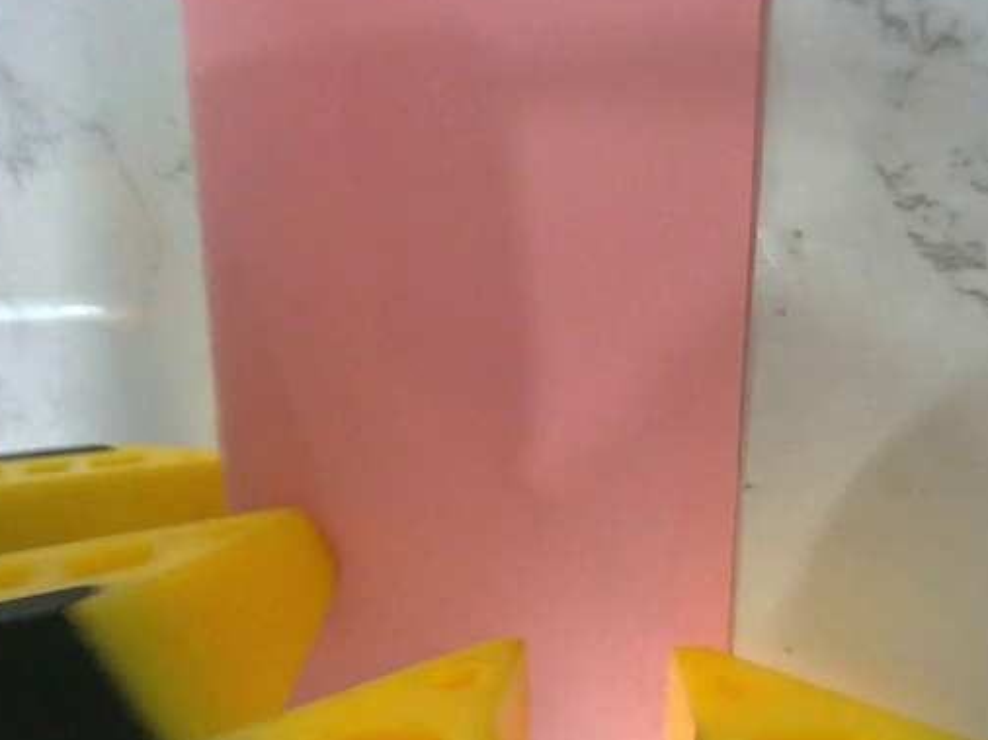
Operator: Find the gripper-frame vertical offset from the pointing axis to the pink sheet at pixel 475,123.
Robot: Up 0.061 meters.
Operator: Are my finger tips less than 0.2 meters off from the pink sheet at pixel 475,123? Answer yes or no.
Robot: Yes.
